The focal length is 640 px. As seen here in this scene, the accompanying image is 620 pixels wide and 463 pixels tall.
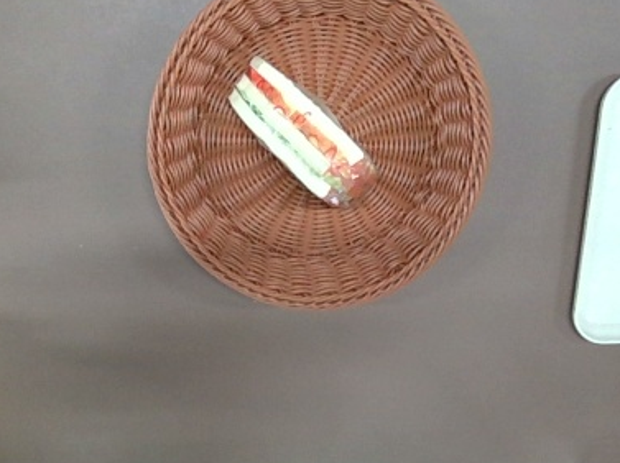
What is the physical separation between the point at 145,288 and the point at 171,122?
172mm

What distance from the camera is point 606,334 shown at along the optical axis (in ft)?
2.188

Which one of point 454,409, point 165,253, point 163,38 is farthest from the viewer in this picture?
point 454,409

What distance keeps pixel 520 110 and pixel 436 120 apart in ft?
0.278

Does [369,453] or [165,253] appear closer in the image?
[165,253]

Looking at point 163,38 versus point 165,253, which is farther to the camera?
point 165,253

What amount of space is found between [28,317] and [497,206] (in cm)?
47.7

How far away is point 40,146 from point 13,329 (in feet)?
0.614

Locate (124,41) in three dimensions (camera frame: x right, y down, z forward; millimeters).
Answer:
(-168, -171, 577)

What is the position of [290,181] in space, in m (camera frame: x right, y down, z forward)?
(-0.019, -0.046, 0.604)

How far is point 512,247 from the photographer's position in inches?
25.38

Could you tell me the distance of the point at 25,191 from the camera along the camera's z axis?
1.951ft

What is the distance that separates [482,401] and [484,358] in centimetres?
4.9

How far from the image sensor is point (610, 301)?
66.2 cm

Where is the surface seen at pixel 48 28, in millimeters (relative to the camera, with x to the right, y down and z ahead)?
(-235, -182, 569)

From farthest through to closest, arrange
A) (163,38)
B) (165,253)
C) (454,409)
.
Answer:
1. (454,409)
2. (165,253)
3. (163,38)

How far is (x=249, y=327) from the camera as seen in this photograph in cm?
63.9

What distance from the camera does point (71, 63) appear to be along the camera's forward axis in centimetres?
57.6

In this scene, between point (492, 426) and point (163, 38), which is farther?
point (492, 426)

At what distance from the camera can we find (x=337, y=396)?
2.172 feet

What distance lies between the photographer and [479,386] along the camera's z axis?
0.672m

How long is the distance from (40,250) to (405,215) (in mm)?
355

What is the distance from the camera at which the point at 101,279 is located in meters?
0.618
